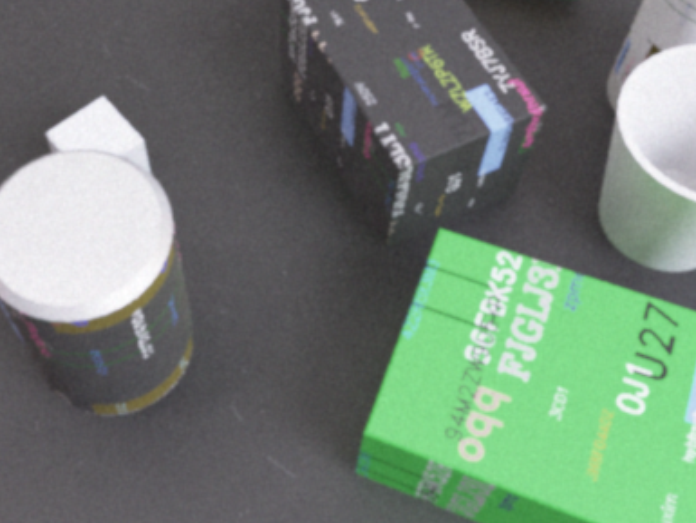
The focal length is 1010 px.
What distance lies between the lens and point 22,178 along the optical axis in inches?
14.58

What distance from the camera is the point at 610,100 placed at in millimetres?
537

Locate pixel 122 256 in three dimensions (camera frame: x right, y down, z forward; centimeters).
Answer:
(-8.2, -0.2, 35.8)

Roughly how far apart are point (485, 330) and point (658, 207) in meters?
0.092

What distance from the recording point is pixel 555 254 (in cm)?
49.5

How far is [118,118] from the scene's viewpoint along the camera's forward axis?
1.563ft

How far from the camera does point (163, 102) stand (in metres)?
0.524

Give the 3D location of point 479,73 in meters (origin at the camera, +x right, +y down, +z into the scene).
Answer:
(0.057, -0.083, 0.454)

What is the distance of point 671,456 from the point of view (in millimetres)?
395

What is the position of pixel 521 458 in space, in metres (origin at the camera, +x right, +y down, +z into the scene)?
(0.063, 0.073, 0.391)

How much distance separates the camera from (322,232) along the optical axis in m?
0.493

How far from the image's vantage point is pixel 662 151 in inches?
19.94

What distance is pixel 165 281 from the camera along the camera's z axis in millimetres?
373
